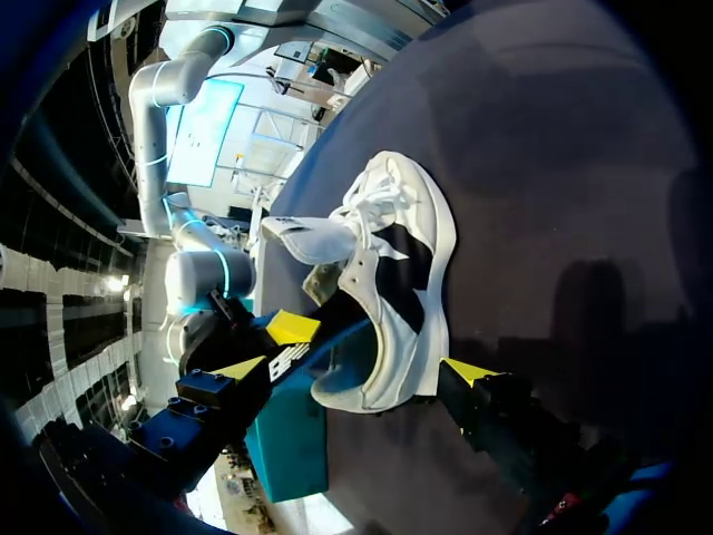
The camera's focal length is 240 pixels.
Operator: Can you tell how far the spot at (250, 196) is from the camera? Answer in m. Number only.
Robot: 4.19
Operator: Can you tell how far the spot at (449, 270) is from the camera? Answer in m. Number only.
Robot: 0.22
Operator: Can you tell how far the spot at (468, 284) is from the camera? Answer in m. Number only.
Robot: 0.20
